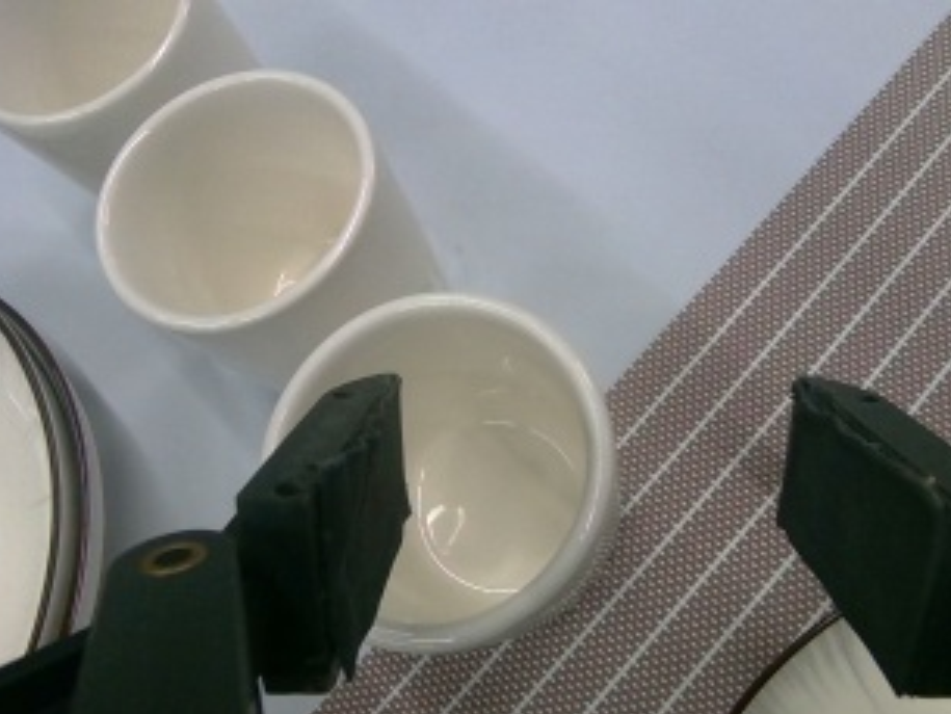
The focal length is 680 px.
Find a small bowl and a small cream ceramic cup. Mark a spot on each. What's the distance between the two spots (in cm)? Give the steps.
Small bowl: pixel (506, 422), depth ≈ 18.4 cm
Small cream ceramic cup: pixel (260, 235), depth ≈ 18.6 cm
Difference in the image plane ≈ 8.5 cm
Depth difference = 18.6 - 18.4 = 0.2 cm
Straight-line distance = √(difference in the image plane² + depth difference²) = √(8.5² + 0.2²) = 8.5 cm
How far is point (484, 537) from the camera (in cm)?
18.1
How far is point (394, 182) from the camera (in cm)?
15.5
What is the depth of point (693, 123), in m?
0.211
